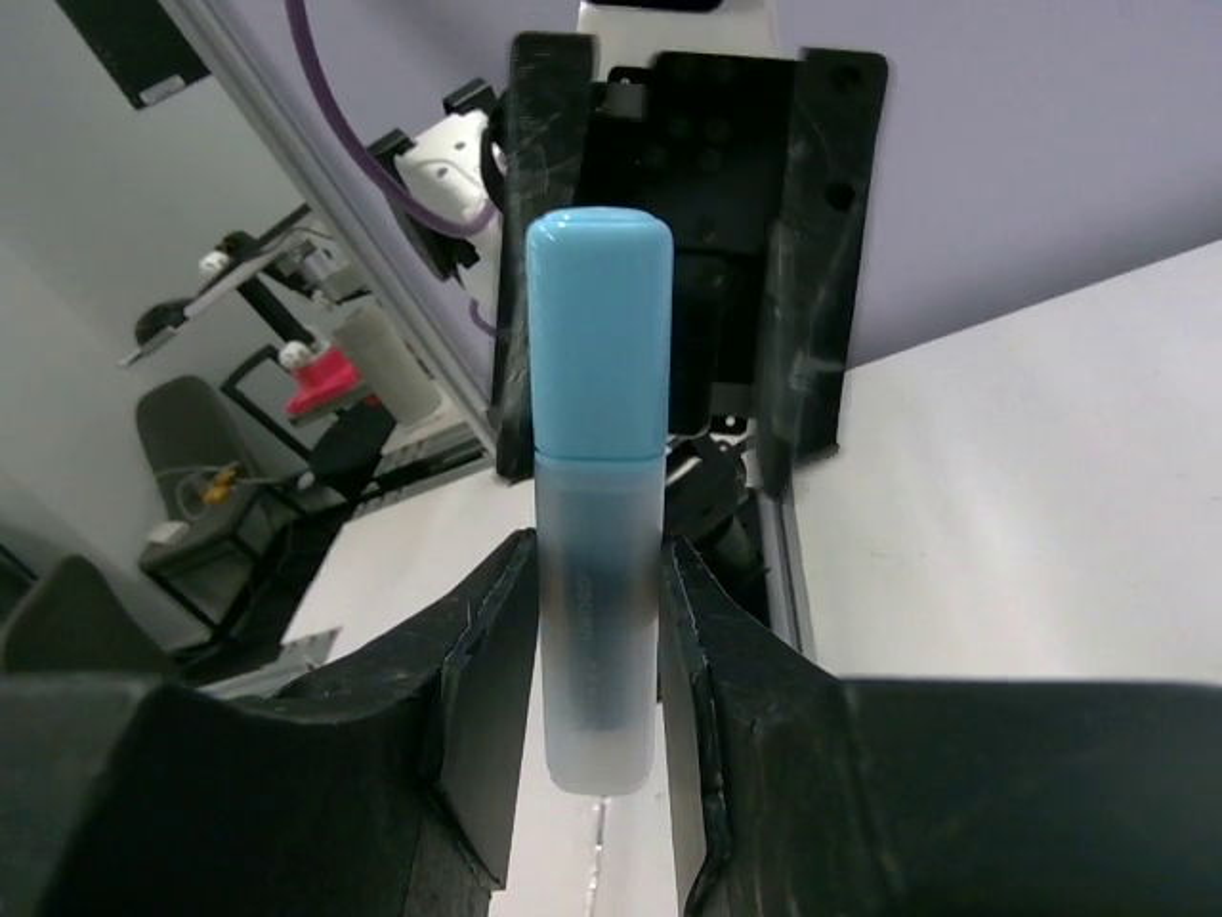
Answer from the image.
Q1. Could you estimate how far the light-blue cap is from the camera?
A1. That's 4.7 inches.

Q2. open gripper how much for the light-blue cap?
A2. Approximately 0.9 inches.

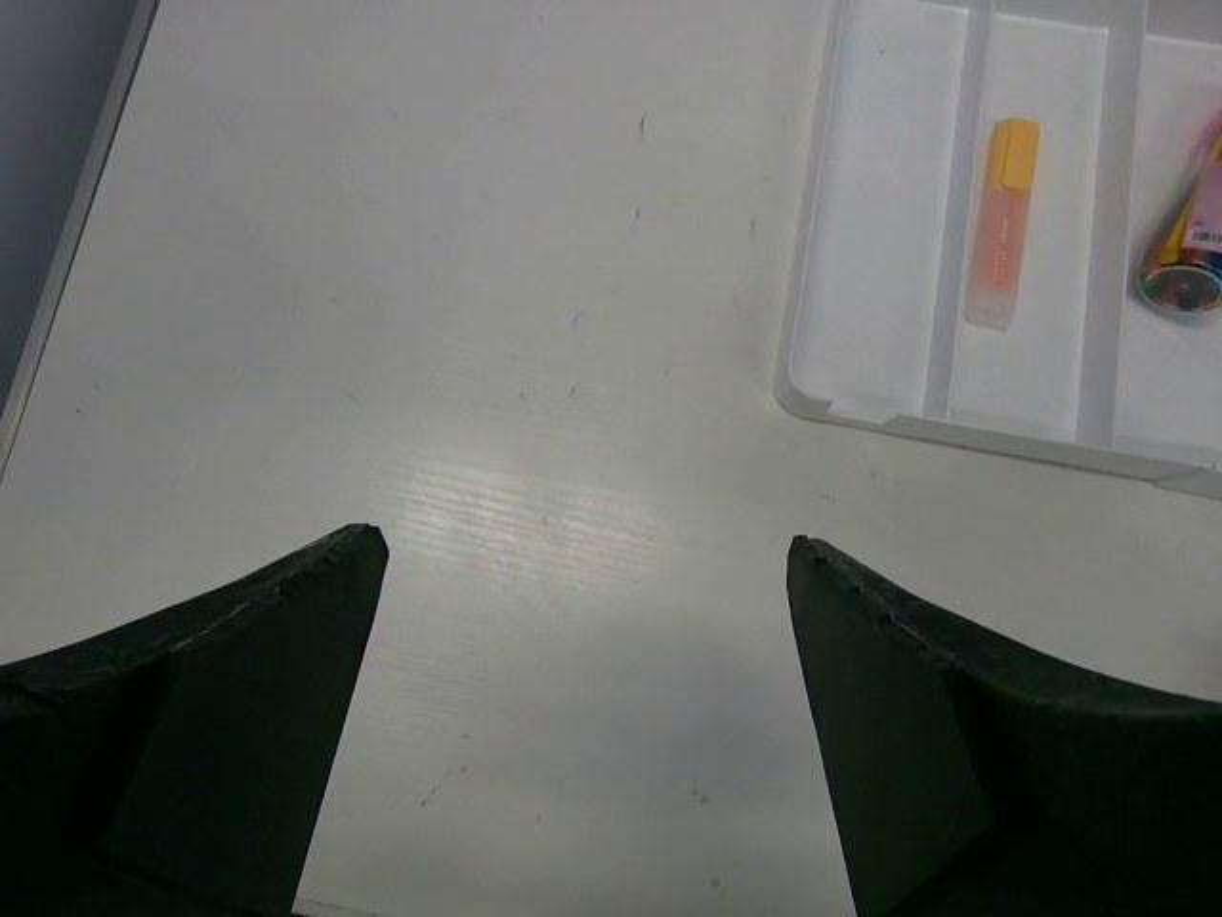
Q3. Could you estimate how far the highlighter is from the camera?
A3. That's 15.8 inches.

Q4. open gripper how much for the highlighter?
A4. Approximately 1.0 inches.

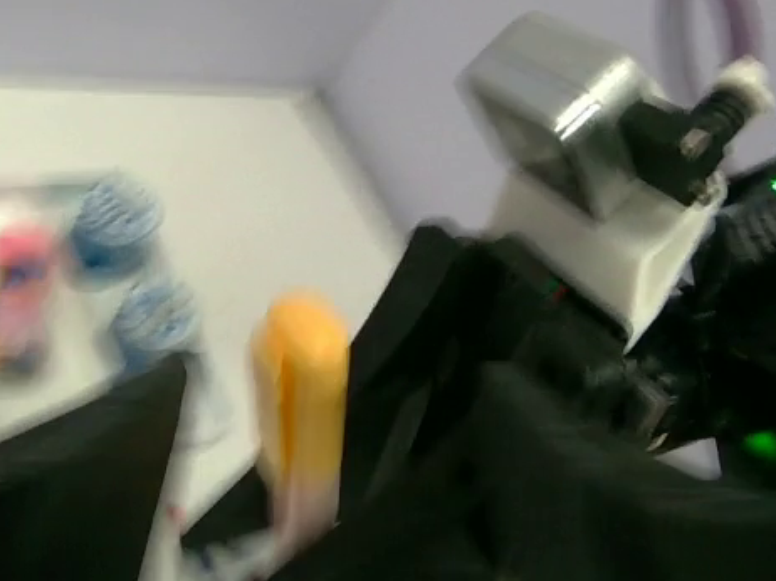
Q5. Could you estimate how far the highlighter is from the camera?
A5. That's 5.4 inches.

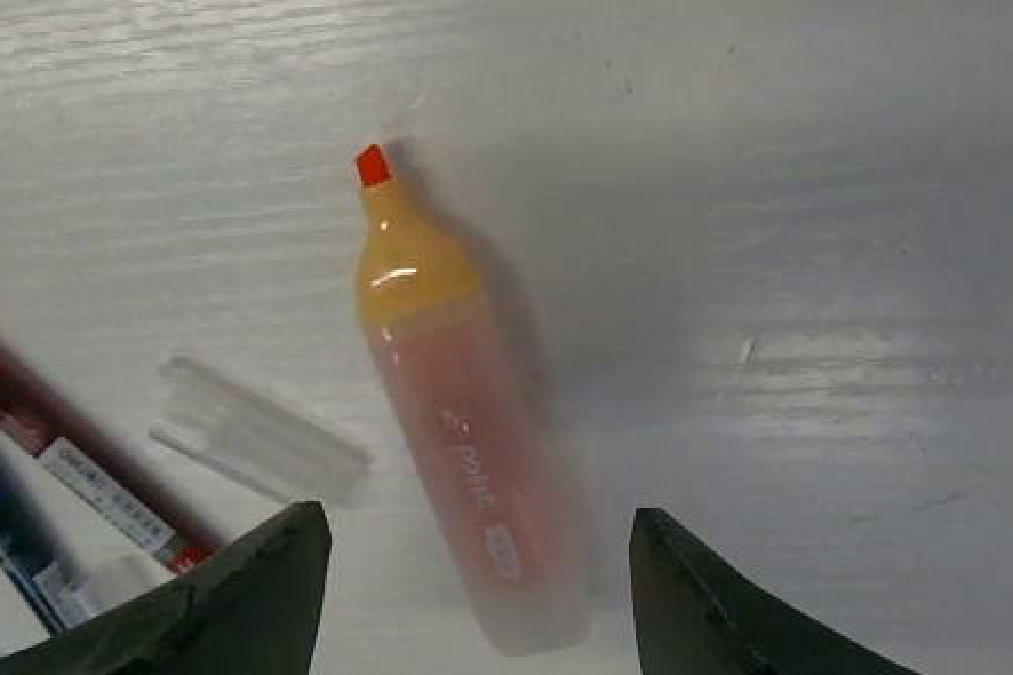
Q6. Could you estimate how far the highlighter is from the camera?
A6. That's 6.3 inches.

